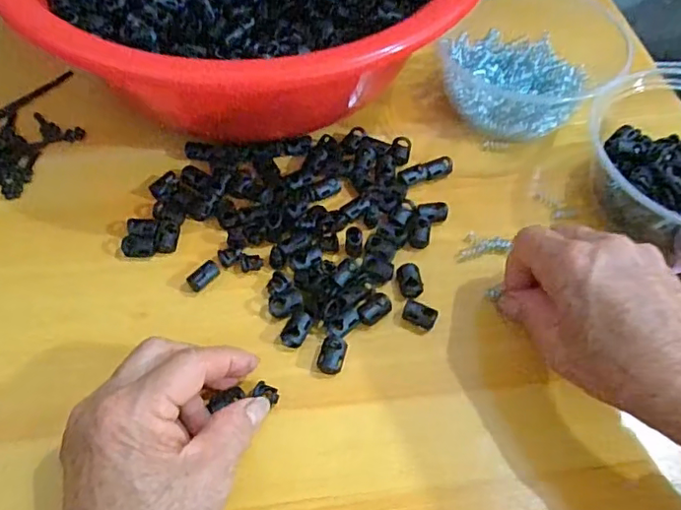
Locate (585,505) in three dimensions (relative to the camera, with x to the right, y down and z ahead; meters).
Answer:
(0.123, 0.126, 0.288)

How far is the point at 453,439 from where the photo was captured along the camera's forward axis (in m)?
0.30

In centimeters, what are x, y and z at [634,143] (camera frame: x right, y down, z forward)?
(19.5, -7.4, 38.2)

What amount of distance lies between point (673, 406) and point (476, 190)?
0.608 ft

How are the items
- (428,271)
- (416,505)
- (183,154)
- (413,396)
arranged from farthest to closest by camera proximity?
(183,154)
(428,271)
(413,396)
(416,505)

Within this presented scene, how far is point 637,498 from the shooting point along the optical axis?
0.952ft

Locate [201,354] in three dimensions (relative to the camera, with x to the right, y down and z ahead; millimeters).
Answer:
(-68, 49, 272)

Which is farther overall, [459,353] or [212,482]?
[459,353]

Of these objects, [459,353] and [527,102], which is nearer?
[459,353]

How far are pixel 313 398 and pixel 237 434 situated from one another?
5.2 centimetres

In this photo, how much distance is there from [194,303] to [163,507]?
5.16 inches

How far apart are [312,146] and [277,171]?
0.03m

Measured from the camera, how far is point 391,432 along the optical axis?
0.984 ft

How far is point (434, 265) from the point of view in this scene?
1.179 feet

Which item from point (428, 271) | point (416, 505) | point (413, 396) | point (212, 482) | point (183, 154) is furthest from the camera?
point (183, 154)

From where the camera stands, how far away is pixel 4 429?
29.8 cm

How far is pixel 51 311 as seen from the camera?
13.03 inches

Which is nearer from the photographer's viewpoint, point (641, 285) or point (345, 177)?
point (641, 285)

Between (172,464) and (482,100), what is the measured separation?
1.024 feet

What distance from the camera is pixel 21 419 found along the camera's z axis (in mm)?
301

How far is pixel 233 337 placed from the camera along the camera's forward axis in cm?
32.5

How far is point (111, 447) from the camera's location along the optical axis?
23.0 centimetres

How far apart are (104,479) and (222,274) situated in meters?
0.14
